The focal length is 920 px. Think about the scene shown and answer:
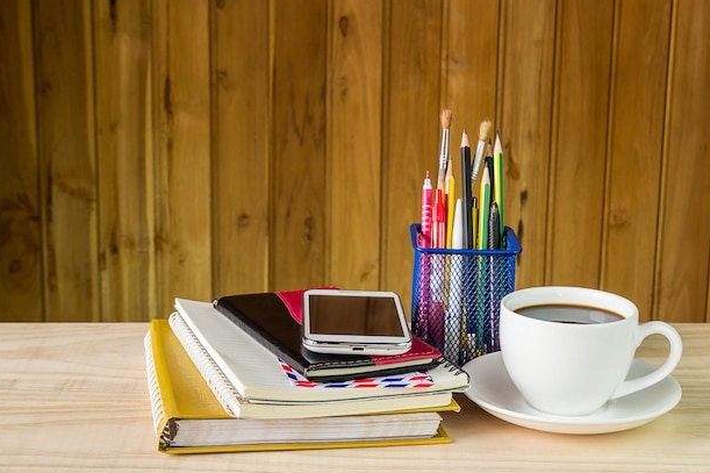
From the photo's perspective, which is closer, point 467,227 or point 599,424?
point 599,424

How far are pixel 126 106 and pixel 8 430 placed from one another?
4.05 ft

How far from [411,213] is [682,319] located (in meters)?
0.67

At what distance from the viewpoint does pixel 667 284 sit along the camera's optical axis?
2059 millimetres

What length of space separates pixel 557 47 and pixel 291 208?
66cm

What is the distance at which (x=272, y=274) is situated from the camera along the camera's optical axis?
1982mm

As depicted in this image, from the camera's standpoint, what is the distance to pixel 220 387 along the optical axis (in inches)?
30.1

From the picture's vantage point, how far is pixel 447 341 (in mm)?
935

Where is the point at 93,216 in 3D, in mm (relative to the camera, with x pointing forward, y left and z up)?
(1936, 547, 41)

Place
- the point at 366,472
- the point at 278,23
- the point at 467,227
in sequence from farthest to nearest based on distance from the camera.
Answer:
the point at 278,23 > the point at 467,227 > the point at 366,472

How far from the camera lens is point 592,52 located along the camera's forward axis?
196 centimetres

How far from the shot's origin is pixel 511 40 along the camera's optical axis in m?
1.95

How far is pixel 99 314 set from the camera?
198cm

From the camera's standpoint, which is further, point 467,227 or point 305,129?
point 305,129

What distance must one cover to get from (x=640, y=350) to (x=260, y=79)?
3.72 ft

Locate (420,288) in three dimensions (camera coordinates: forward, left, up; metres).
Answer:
(0.94, -0.07, -0.05)

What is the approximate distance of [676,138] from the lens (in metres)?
2.00

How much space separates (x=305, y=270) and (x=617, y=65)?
797 millimetres

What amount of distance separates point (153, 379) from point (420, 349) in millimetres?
241

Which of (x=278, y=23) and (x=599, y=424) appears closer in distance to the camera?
(x=599, y=424)

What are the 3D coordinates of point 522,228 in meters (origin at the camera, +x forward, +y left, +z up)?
(2.02, -0.37, 0.02)

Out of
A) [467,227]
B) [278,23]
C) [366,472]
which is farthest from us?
[278,23]

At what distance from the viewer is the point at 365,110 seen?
194cm
